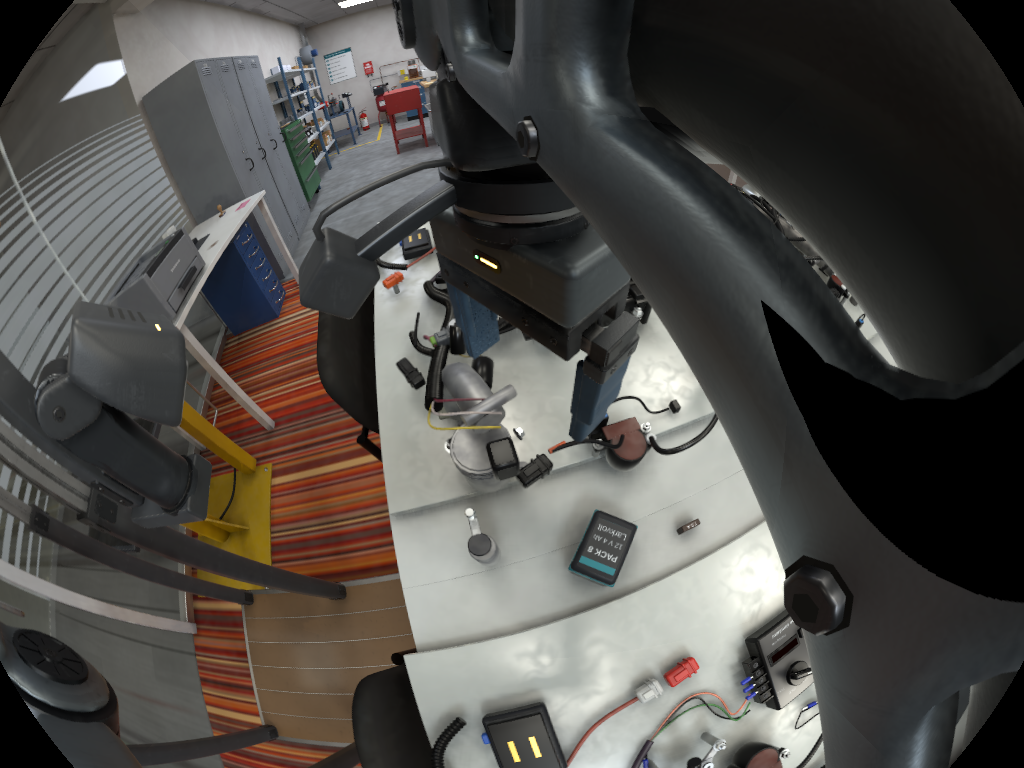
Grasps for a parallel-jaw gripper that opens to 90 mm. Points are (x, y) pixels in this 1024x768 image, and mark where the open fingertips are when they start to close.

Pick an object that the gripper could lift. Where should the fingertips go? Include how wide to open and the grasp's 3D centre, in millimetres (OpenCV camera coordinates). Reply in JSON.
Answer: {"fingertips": [[460, 537], [501, 534]], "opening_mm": 45, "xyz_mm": [-34, 167, 359]}

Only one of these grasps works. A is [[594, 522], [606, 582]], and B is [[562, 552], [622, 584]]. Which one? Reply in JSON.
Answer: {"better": "B", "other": "too_narrow"}

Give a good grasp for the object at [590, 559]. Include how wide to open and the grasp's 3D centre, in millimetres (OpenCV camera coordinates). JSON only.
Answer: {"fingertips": [[571, 538], [628, 562]], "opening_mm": 79, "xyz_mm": [110, 208, 395]}

